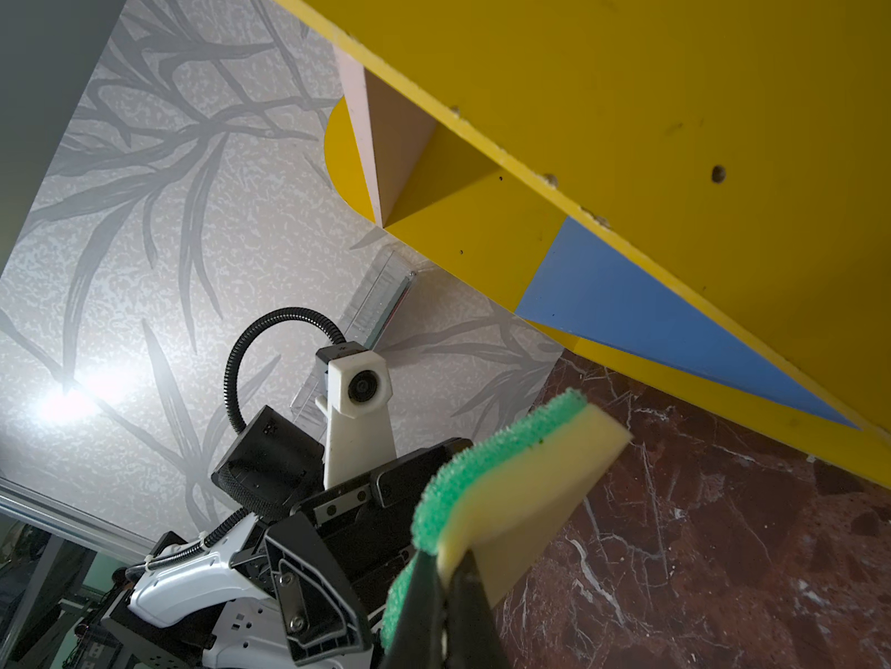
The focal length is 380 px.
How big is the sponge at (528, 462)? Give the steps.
Real size ≈ 6.2 cm
Edge pixels: (438, 576), (582, 394)
Size in pixels = √((582 − 438)² + (576 − 394)²) = 232 px
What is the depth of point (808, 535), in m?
0.280
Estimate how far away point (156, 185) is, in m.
0.661
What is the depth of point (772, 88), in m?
0.132
